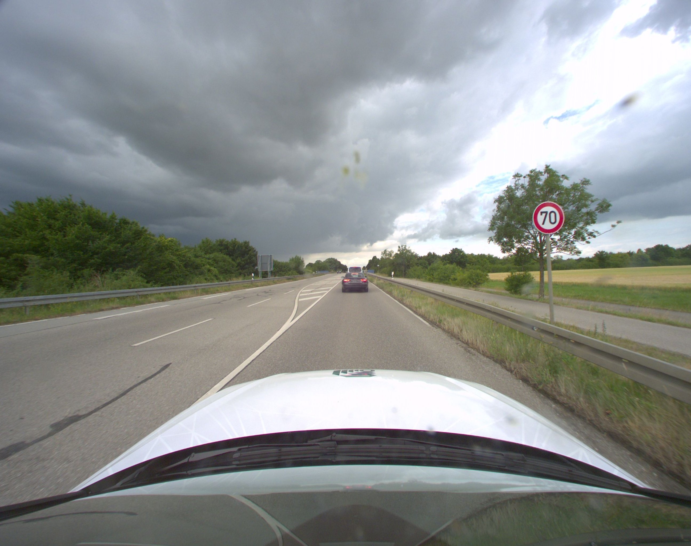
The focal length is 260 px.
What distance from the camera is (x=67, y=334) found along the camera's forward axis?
653cm

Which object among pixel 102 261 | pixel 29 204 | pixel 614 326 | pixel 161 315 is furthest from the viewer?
pixel 29 204

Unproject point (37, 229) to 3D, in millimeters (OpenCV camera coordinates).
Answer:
(-20554, -2733, 16979)

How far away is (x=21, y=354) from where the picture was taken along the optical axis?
16.3ft

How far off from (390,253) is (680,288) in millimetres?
45966

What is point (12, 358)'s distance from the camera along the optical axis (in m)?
4.68

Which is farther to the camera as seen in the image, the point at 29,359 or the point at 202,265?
the point at 202,265

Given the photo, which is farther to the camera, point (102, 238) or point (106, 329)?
point (102, 238)

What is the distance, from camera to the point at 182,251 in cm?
3171

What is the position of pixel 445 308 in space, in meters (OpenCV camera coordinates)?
(2.84, 1.10, 7.76)

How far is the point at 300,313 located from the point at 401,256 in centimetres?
4113

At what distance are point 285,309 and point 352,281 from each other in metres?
7.54

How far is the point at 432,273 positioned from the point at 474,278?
36.4 ft

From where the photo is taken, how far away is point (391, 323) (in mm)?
7357

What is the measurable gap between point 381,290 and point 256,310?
10.1m

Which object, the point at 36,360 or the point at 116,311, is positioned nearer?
the point at 36,360

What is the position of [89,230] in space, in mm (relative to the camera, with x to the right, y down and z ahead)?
(-17175, -2649, 17025)

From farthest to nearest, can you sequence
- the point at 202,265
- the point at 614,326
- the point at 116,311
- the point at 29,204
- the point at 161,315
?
the point at 202,265, the point at 29,204, the point at 116,311, the point at 161,315, the point at 614,326

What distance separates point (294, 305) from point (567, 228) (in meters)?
12.6

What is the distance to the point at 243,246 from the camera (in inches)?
1867

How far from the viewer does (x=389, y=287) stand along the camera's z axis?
18963 millimetres

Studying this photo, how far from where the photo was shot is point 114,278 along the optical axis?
17.5 metres

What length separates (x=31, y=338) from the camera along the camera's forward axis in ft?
20.2
